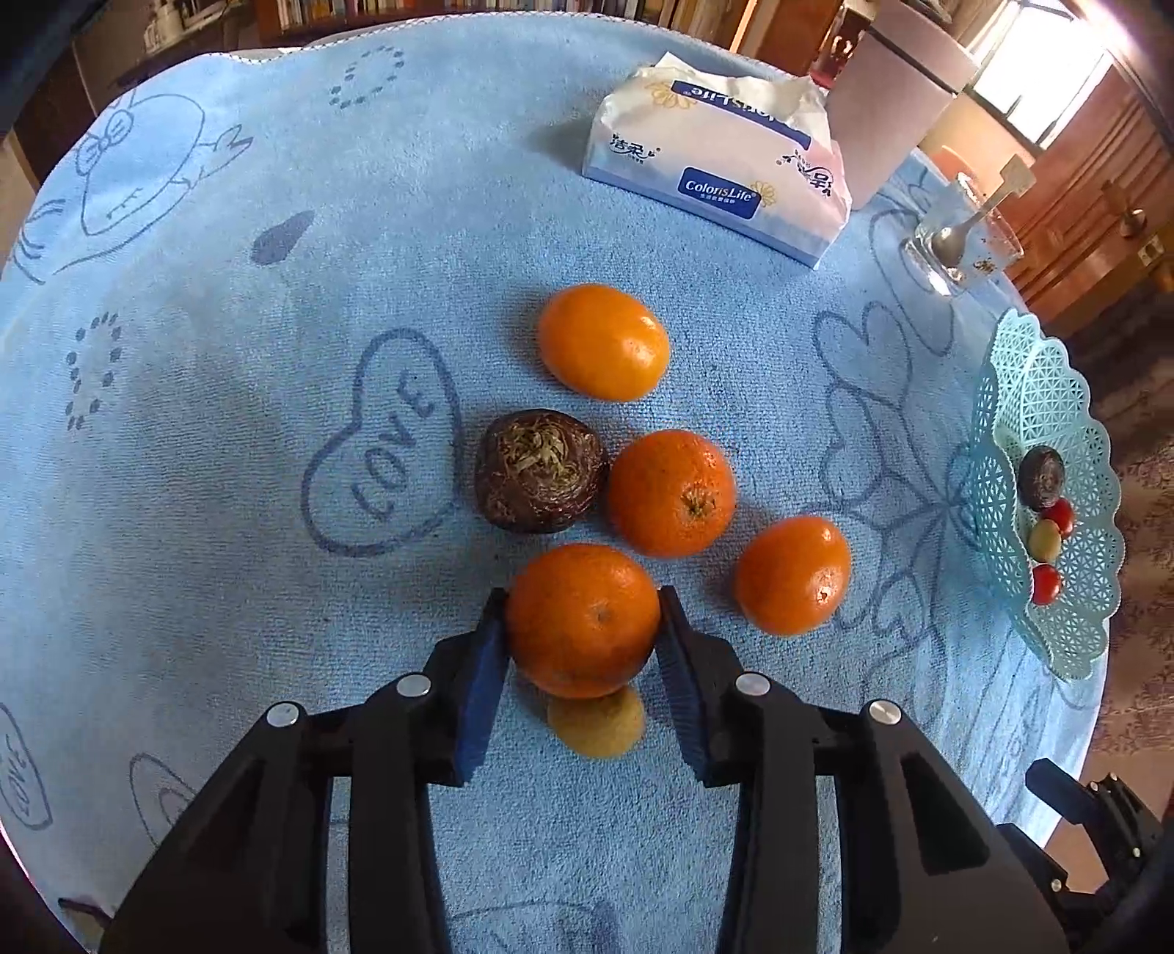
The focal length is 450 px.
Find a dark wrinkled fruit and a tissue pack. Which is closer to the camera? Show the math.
Dark wrinkled fruit: pixel (540, 468), depth ≈ 12.7 cm
Tissue pack: pixel (743, 153), depth ≈ 15.1 cm
Compare the depths: 12.7 < 15.1
Closer to the camera: dark wrinkled fruit
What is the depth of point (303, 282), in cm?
14.8
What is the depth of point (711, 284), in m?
0.18
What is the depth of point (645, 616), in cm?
10.3
